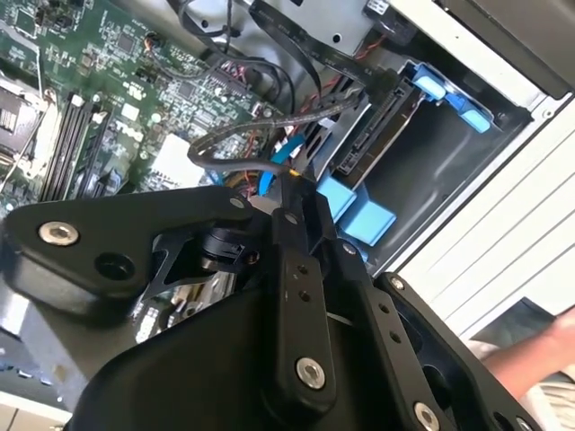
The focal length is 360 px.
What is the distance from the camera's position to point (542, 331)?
2.117 feet

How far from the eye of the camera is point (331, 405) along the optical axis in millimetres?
63

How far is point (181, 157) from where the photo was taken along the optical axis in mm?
341

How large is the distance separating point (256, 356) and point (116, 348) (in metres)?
0.027

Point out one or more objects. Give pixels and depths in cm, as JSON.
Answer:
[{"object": "disk", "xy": [376, 130], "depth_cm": 19.7}]

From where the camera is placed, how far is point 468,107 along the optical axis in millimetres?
182

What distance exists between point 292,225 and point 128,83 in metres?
0.270

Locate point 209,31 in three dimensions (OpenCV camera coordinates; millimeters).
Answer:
(-65, -154, 300)

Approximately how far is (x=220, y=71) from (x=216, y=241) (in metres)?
0.237

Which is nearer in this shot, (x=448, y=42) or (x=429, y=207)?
(x=448, y=42)

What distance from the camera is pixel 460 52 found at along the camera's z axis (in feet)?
0.516

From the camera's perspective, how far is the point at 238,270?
0.117 m

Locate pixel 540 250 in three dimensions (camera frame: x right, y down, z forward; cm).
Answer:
(30.0, 4.4, 41.6)

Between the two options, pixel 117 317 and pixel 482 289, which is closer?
pixel 117 317

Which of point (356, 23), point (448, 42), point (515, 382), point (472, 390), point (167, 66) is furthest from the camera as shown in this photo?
point (515, 382)

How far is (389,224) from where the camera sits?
22.0 centimetres

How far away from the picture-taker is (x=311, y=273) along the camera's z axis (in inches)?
3.71

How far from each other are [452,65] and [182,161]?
249 millimetres
